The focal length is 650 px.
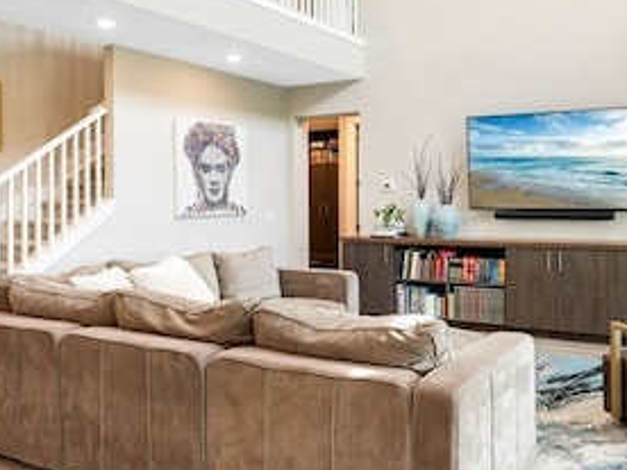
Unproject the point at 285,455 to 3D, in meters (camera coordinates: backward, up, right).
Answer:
(-2.32, -0.75, -0.08)

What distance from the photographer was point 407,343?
85.4 inches

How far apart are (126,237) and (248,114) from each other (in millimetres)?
1997

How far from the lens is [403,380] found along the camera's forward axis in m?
2.08

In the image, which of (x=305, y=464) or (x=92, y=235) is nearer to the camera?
(x=305, y=464)

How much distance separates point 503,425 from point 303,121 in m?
5.84

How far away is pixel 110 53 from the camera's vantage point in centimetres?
581

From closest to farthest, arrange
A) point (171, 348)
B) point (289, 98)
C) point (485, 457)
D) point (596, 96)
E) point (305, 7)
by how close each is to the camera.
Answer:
point (485, 457) < point (171, 348) < point (596, 96) < point (305, 7) < point (289, 98)

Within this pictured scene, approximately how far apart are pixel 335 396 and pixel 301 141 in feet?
18.9

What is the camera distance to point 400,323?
2.24 meters

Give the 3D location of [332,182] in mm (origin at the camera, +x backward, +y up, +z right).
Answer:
(-9863, 803, 351)

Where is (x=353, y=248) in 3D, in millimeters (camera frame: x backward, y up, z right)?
(-6469, -125, 433)

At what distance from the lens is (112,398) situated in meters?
2.85

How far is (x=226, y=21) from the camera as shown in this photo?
205 inches

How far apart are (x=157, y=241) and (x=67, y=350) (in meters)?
3.30

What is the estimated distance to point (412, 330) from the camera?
219 centimetres

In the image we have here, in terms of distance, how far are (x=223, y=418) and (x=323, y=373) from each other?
49cm

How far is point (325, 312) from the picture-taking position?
2.56 m

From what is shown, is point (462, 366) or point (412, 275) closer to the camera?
point (462, 366)

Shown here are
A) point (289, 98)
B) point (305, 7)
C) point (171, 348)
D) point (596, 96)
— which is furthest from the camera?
point (289, 98)

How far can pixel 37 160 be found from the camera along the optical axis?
555 cm

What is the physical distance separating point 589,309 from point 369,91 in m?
3.20
